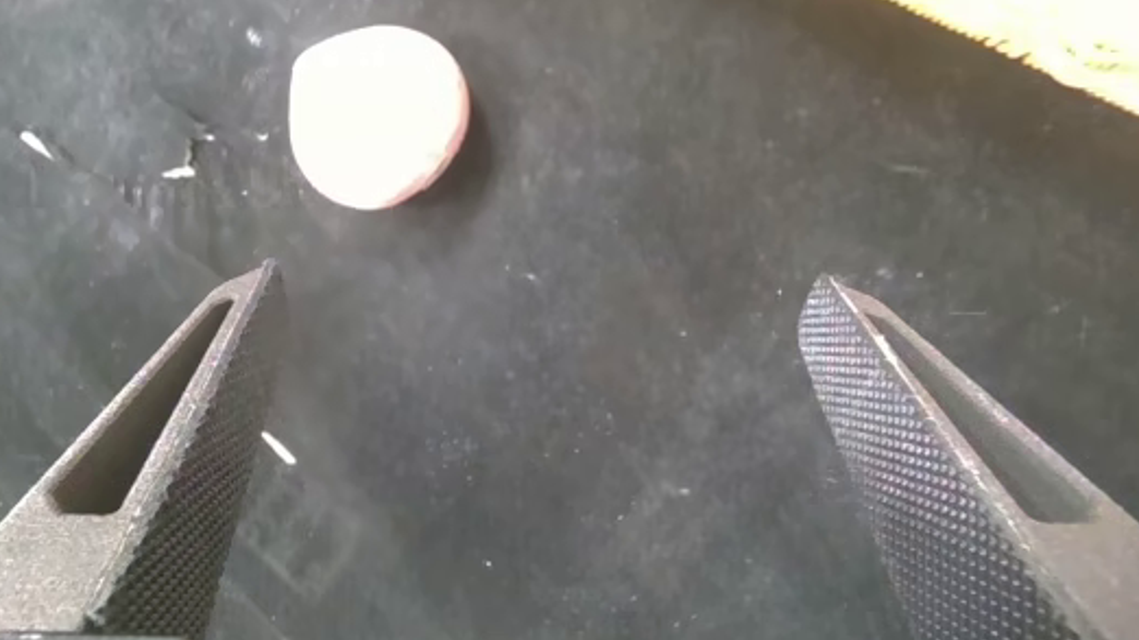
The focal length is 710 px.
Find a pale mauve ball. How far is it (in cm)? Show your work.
Location: (380, 101)
Endpoints: (378, 27), (378, 208)
Apparent size = 208 - 27 = 181 px
Real size ≈ 6.9 cm
Depth = focal length × real size / apparent size = 710 × 6.9 / 181 = 27.1 cm
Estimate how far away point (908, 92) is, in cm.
22.7
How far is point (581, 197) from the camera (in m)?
0.265
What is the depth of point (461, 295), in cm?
28.1
